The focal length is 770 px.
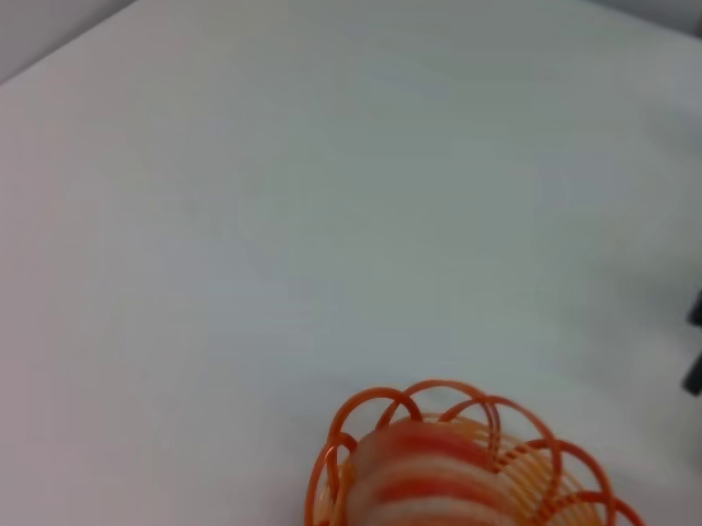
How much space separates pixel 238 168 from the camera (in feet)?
1.398

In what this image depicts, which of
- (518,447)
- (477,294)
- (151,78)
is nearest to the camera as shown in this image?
(518,447)

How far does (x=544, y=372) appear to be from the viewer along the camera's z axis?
357 mm

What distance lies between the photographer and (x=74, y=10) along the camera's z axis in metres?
0.469

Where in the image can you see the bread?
(427, 503)

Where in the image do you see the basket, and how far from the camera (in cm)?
[561, 491], 31.0 cm

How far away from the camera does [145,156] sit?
42.1 centimetres

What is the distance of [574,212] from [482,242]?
0.066 meters

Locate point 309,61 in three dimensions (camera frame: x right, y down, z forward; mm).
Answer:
(-27, -133, 513)

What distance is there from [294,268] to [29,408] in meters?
0.133

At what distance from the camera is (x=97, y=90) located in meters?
0.455

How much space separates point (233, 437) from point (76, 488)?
59 millimetres

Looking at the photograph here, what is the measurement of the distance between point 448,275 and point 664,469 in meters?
0.132

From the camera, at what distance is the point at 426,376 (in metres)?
0.345

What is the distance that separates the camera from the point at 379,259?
392 millimetres

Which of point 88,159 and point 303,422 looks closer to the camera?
point 303,422

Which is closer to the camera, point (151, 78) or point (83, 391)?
point (83, 391)

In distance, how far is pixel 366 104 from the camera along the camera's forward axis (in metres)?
0.488

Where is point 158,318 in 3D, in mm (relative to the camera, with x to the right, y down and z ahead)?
(-85, 25, 346)
